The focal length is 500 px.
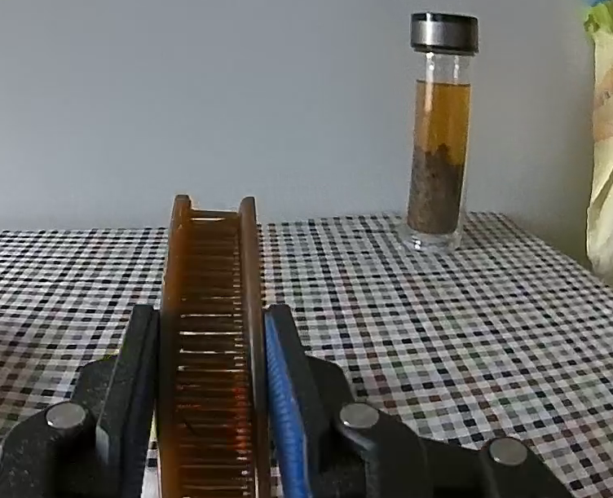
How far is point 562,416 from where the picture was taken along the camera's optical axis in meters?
0.254

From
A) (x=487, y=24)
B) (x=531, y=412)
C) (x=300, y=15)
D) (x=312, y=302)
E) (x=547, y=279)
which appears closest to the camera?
(x=531, y=412)

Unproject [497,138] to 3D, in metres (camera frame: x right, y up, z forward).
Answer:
(0.228, 0.120, 0.548)

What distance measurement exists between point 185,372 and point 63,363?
21.2cm

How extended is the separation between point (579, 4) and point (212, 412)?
2.105ft

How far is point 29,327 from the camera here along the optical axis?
1.015 feet

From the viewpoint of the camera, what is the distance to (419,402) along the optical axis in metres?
0.273

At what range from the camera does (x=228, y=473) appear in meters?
0.097

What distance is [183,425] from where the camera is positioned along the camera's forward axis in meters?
0.102

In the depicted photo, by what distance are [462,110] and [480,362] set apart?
9.16 inches

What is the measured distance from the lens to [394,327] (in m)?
0.349

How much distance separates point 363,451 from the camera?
76 mm

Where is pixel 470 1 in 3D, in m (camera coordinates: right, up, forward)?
(0.193, 0.261, 0.482)

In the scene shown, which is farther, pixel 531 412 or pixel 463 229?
pixel 463 229

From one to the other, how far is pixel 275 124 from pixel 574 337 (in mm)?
342

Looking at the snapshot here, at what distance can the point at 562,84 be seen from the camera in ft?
1.775

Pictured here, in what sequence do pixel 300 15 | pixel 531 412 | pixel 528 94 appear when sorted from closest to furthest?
pixel 531 412
pixel 300 15
pixel 528 94

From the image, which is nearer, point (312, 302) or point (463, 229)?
point (312, 302)

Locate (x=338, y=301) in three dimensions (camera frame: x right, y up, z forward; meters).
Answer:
(0.025, -0.040, 0.377)

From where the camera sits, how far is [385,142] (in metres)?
0.522

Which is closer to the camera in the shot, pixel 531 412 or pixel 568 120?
pixel 531 412

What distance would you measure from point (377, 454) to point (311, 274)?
0.348 meters

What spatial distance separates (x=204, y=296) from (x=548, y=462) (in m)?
0.210
